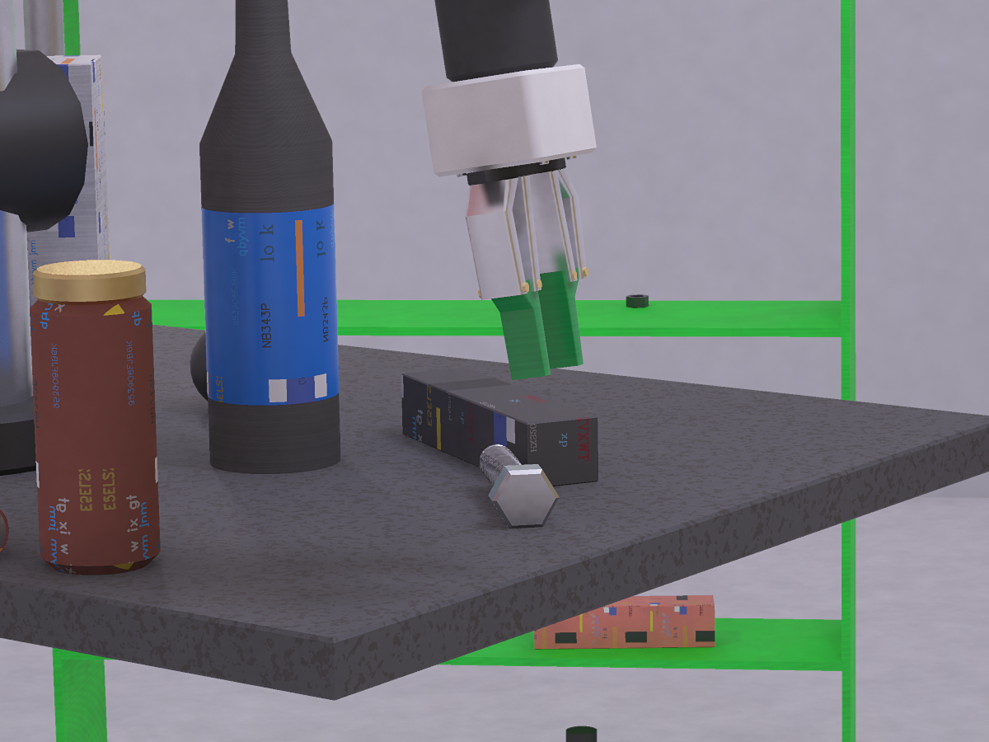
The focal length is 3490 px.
Which of these two is further from the camera: the bolt at pixel [517, 488], the surface at [782, 558]?
Answer: The surface at [782, 558] is farther.
Depth to the box at pixel [501, 418], please.
Answer: I'd estimate 6.4 feet.
Of the surface at [647, 270] and the jar at pixel [95, 417], which one is farther from the camera?
Answer: The surface at [647, 270] lies farther out.
From the camera's point of view, how much farther is the surface at [581, 296] than the surface at [343, 306]?
Answer: The surface at [581, 296] sits 7.0 feet further back.
Depth to the surface at [560, 273], please.
Answer: Around 5.6 feet.
Estimate the distance that separates the box at pixel [501, 418] and the bolt at pixel [517, 488].
Answer: They're about 0.4 feet apart.
